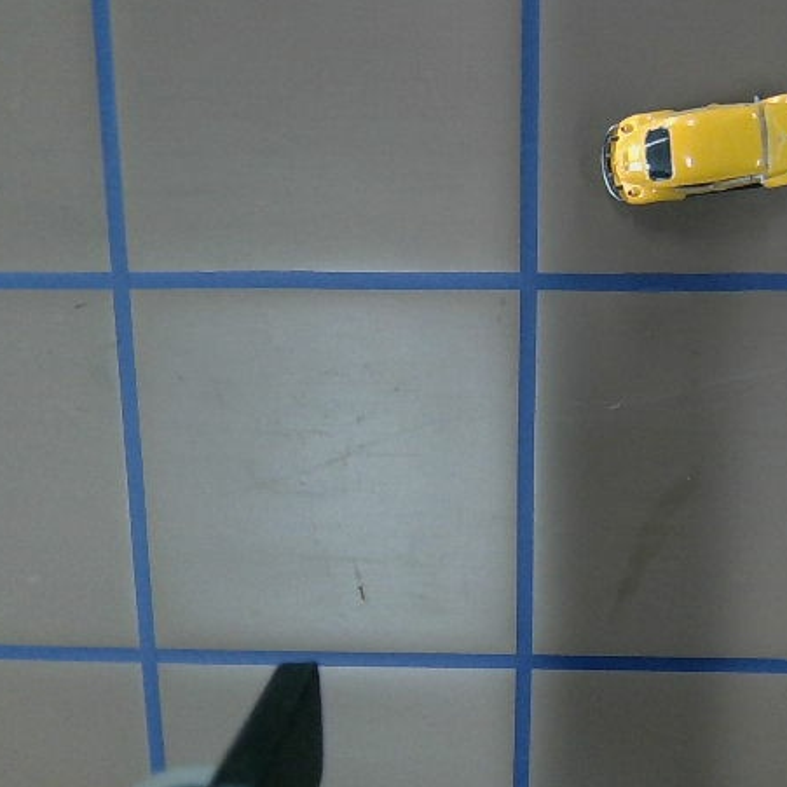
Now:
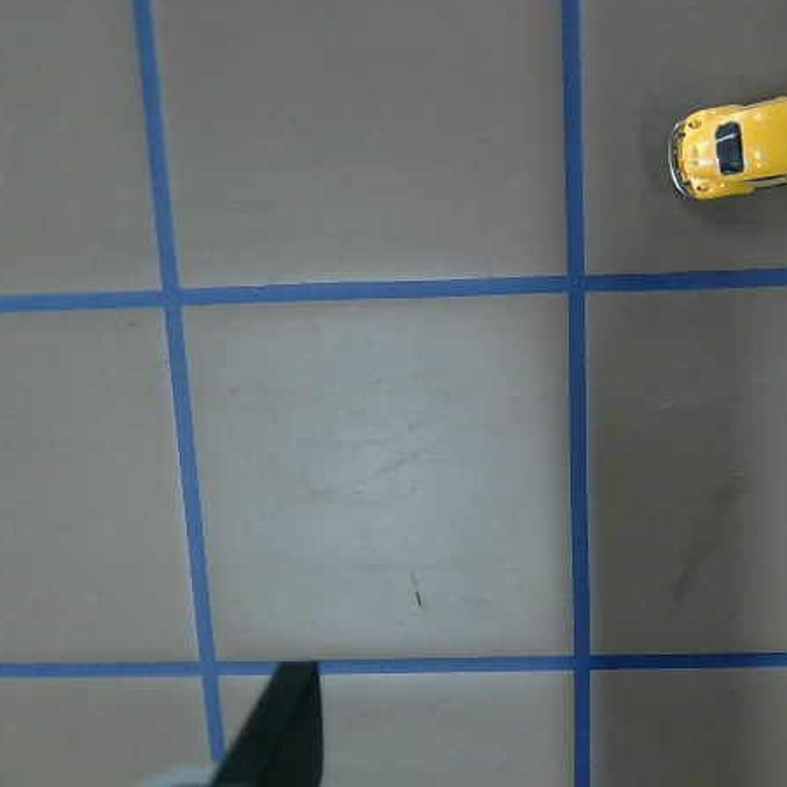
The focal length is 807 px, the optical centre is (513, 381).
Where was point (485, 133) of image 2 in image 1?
[441, 126]
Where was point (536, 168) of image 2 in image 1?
[491, 163]
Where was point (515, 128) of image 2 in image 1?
[471, 122]
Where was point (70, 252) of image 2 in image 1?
[19, 230]
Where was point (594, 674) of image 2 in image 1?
[536, 674]
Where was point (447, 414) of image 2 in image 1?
[395, 408]
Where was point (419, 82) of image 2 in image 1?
[376, 73]
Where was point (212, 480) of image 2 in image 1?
[156, 466]
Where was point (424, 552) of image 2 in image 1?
[369, 545]
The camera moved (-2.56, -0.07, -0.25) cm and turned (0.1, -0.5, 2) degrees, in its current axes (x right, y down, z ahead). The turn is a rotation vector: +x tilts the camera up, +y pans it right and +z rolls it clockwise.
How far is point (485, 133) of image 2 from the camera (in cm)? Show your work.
In image 1: (441, 126)
Lens distortion: small
Corrected for the turn = (441, 126) rotated by (-0.1, 0.5, -2) degrees = (439, 130)
Disparity in x = 439 − 485 = -46 px
Pixels from centre = 439 − 513 = -74 px
Depth = (focal length × move right − pixels from centre × move ahead) ÷ disparity = (807 × (-2.56) − (-74) × (-0.25)) ÷ (-46) = (-2065.92 − 18.5) ÷ (-46) = -2084.42 ÷ (-46) = 45.3 cm
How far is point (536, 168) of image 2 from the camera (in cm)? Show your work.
In image 1: (491, 163)
Lens distortion: small
Corrected for the turn = (491, 163) rotated by (-0.1, 0.5, -2) degrees = (490, 165)
Disparity in x = 490 − 536 = -46 px
Pixels from centre = 490 − 513 = -23 px
Depth = (focal length × move right − pixels from centre × move ahead) ÷ disparity = (807 × (-2.56) − (-23) × (-0.25)) ÷ (-46) = (-2065.92 − 5.75) ÷ (-46) = -2071.67 ÷ (-46) = 45.0 cm
